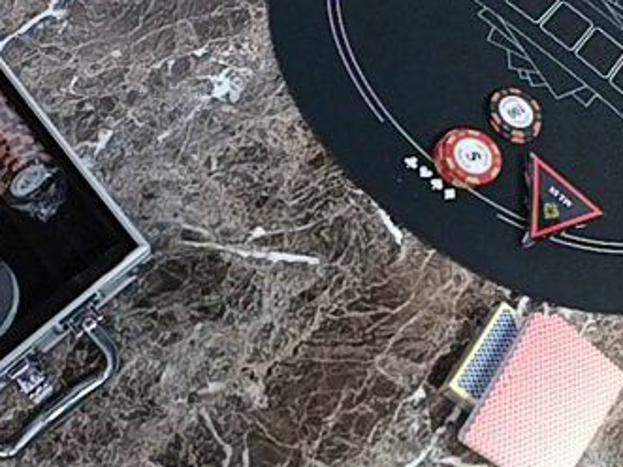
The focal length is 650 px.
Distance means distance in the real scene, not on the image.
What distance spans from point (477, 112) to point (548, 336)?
17.4 centimetres

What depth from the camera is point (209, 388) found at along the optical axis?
1.191ft

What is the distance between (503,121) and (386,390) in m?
0.206

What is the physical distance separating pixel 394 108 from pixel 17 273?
271 millimetres

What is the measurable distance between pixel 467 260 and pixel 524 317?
52 millimetres

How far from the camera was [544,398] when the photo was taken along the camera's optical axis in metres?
0.342

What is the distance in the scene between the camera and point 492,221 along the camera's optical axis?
41.7 cm

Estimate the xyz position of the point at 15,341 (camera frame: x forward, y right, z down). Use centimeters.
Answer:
(33.0, -16.4, 5.8)

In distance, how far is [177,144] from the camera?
41.9 centimetres

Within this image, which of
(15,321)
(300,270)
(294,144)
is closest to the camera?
(15,321)

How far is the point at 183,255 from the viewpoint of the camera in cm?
39.1

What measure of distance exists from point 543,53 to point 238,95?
0.240 metres

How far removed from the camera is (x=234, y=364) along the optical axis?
0.370 metres

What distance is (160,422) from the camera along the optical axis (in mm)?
353

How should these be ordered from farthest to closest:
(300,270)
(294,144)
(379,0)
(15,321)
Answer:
(379,0) > (294,144) > (300,270) > (15,321)

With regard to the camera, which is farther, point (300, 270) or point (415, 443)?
point (300, 270)

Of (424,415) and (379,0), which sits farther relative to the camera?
(379,0)

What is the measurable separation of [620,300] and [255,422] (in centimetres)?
25.6

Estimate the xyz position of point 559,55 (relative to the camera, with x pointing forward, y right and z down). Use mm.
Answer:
(477, 197, -143)

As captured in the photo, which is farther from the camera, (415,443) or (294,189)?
(294,189)

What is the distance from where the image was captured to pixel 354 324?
385 mm

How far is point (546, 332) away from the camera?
0.355m

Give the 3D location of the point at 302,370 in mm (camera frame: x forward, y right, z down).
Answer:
(372, -5, 80)
